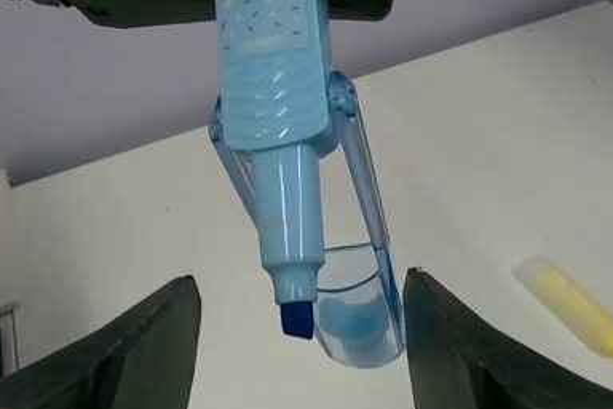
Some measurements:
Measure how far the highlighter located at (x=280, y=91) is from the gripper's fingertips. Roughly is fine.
approx. 6 cm
